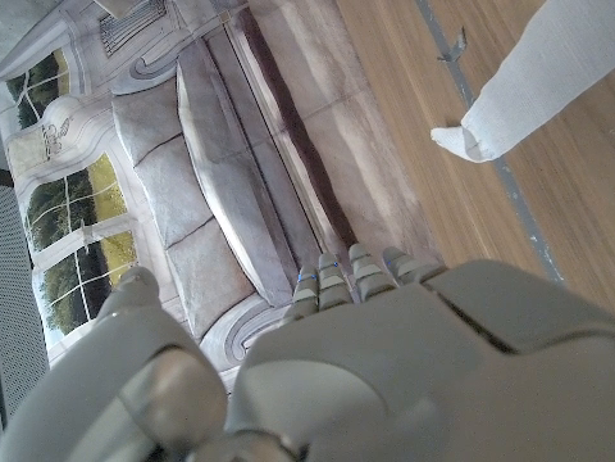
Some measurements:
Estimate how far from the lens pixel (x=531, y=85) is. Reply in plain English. The distance from the camera to pixel (x=531, y=85) comes out to 20.9 cm.
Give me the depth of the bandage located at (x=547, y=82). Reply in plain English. From the viewpoint of this photo, the bandage located at (x=547, y=82) is 19.7 cm away.
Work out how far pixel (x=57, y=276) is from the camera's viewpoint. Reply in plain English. Pixel (x=57, y=276) appears at a camera distance of 58.6 cm.
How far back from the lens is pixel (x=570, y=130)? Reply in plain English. The range from the camera to pixel (x=570, y=130) is 19.4 cm.
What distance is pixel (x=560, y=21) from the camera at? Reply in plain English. From the lens, pixel (x=560, y=21) is about 17.5 cm away.
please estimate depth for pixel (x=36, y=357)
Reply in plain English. The camera sees pixel (x=36, y=357) at a depth of 104.4 cm.
